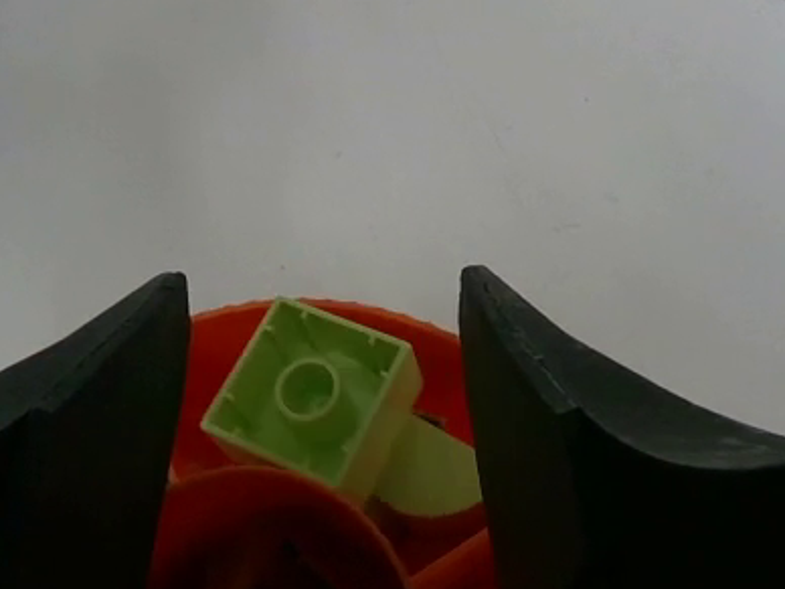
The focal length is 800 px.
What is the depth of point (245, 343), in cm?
18.2
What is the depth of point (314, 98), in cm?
33.7
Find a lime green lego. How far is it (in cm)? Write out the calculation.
Position in the image: (318, 395)
Edges: (236, 368), (400, 430)
Apparent size = sqrt((400 - 236)^2 + (430 - 368)^2) = 175 px
Actual size: about 3.6 cm
Depth = focal length * actual size / apparent size = 800 * 3.6 / 175 = 16.5 cm
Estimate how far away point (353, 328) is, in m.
0.165
